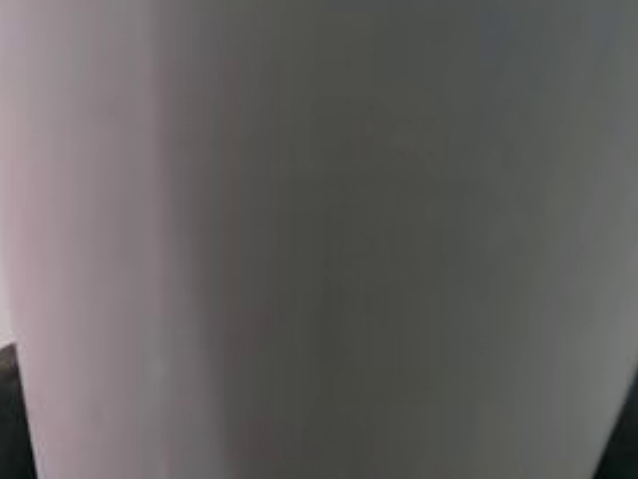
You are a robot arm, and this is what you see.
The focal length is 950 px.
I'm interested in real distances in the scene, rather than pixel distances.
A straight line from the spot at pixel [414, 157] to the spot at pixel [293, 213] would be 0.7 cm long.
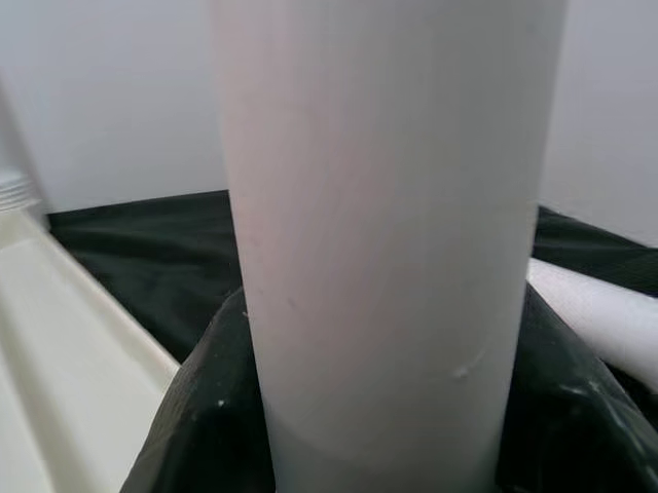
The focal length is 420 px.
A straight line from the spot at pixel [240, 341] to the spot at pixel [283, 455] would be 1.8 cm long.
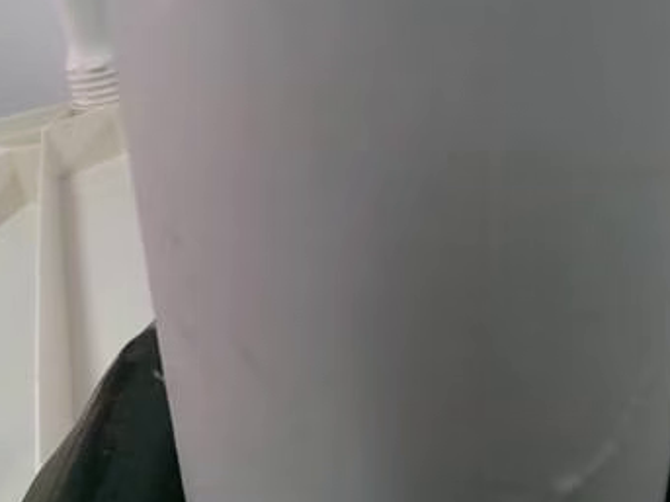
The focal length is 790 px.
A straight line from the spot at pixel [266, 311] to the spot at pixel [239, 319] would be 0.2 cm long.
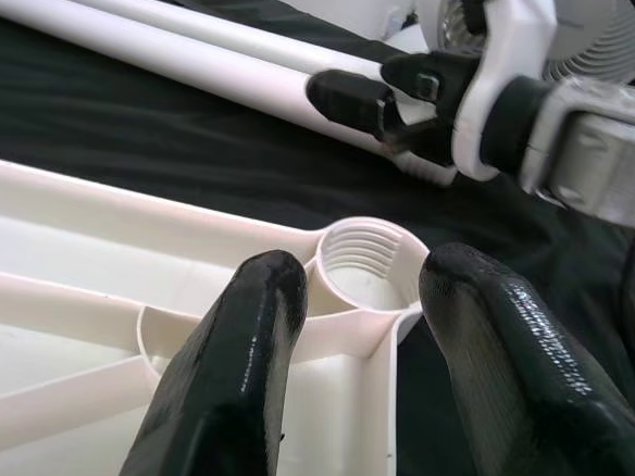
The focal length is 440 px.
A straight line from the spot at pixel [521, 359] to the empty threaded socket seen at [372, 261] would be 15.9 cm long.
